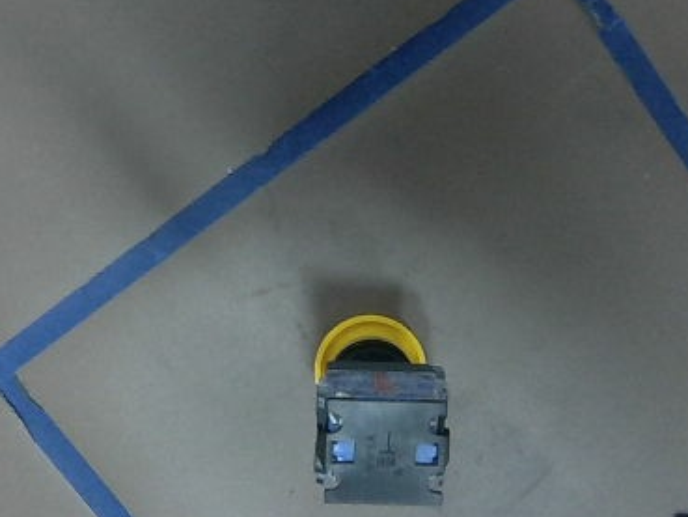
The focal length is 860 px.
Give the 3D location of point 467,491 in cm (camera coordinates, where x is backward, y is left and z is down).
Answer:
(-31.9, -4.5, 8.5)

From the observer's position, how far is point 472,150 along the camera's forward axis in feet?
0.98

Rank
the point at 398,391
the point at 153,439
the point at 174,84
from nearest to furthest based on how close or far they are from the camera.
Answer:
the point at 398,391 → the point at 174,84 → the point at 153,439

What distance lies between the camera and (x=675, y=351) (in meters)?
0.31

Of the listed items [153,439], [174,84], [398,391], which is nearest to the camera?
[398,391]

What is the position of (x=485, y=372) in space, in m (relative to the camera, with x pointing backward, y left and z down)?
(-0.312, -0.051, 0.041)

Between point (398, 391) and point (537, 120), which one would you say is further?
point (537, 120)

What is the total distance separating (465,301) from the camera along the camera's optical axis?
307 mm

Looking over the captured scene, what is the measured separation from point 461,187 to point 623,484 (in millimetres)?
125

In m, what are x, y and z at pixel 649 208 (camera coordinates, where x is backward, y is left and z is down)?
(-0.304, -0.107, -0.018)

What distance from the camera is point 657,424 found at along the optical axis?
31.7 cm

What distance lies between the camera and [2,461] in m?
0.31

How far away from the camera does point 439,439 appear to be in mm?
237

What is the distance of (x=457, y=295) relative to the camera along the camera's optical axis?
0.31 meters

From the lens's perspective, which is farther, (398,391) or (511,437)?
(511,437)

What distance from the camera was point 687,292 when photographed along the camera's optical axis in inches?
12.17

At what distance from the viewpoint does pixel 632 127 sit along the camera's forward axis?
29.9cm

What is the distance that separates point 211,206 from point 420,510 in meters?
0.13

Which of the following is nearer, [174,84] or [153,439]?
[174,84]

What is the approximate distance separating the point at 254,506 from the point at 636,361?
147 mm

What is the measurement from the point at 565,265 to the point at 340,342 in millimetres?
84

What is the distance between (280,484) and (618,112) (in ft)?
0.58

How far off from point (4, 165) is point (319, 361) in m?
0.13
